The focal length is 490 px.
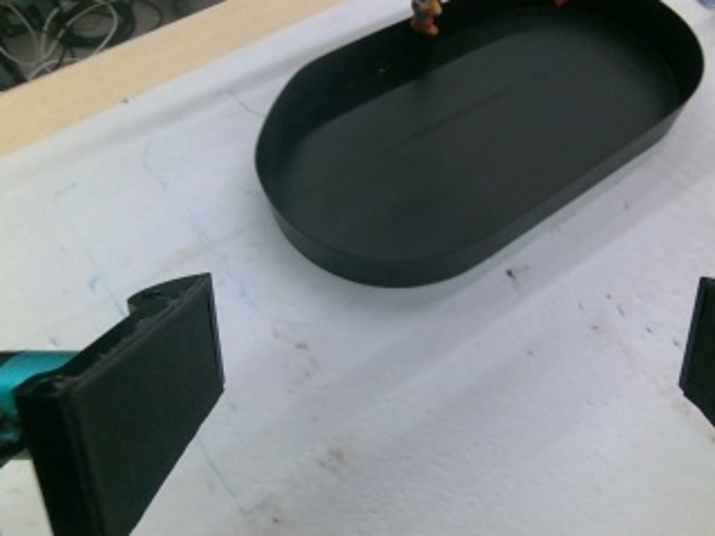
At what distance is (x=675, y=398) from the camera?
0.218 m

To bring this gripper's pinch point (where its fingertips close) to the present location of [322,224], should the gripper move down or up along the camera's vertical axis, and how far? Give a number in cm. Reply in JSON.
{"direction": "up", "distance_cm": 3.2}

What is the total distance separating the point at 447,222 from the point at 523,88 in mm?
123

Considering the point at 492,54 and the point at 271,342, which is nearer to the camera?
the point at 271,342

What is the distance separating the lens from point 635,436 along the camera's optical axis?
0.211 m

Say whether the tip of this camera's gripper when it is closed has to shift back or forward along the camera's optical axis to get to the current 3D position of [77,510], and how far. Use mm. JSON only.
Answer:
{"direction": "back", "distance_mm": 51}

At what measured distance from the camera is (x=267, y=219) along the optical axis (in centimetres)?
27.9

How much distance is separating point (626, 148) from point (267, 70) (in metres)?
0.237

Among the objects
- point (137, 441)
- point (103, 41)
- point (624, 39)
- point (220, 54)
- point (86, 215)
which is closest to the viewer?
point (137, 441)

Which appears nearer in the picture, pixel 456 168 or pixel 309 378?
pixel 309 378

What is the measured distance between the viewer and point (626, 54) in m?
0.327

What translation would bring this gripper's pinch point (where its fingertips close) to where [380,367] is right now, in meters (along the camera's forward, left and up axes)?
(0.123, 0.008, -0.041)

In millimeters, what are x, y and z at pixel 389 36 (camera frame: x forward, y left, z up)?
(308, -21, 148)

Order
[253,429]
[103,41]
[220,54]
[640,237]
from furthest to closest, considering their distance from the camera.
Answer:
[103,41] > [220,54] > [640,237] > [253,429]

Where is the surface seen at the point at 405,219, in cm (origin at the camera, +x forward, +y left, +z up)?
(27.3, -2.8, 2.7)

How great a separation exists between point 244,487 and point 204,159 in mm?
188

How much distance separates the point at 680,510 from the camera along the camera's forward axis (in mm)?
196

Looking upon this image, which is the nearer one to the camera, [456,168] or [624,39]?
[456,168]

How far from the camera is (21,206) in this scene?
0.957 feet

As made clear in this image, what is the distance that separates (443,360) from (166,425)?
6.85 inches

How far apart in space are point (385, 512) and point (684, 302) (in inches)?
7.31

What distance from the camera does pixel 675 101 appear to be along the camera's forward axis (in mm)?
303

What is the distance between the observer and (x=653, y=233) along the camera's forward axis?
26.1cm

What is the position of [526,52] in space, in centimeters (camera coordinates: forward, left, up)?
(33.5, -12.0, 15.4)

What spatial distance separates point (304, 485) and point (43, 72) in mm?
1474

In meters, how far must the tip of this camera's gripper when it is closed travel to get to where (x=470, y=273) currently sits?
0.150

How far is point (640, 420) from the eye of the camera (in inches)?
8.43
